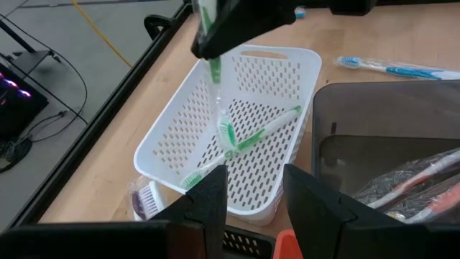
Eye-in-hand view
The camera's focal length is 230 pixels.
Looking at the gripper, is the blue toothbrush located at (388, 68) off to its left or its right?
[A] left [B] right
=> [B] right
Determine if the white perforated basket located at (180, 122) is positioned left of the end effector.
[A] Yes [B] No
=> [A] Yes
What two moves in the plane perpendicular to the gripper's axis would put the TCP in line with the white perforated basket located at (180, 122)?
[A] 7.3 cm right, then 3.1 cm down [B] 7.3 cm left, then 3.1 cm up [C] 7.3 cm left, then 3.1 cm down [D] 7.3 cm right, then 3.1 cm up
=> [C] 7.3 cm left, then 3.1 cm down
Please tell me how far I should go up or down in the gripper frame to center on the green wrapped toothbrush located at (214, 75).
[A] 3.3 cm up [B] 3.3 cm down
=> [A] 3.3 cm up
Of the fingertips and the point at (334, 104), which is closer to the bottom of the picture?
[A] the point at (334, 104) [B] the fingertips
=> [B] the fingertips
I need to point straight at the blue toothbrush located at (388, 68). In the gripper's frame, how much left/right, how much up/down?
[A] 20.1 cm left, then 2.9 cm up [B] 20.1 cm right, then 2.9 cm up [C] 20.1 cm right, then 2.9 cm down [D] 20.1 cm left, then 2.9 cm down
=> [B] 20.1 cm right, then 2.9 cm up
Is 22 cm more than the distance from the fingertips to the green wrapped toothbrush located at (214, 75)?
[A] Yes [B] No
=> [A] Yes
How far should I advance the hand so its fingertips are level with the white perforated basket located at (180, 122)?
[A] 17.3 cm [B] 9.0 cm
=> [A] 17.3 cm
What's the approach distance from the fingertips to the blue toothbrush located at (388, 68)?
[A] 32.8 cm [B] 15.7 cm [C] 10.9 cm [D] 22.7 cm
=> [D] 22.7 cm
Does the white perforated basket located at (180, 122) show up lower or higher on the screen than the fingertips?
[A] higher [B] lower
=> [A] higher
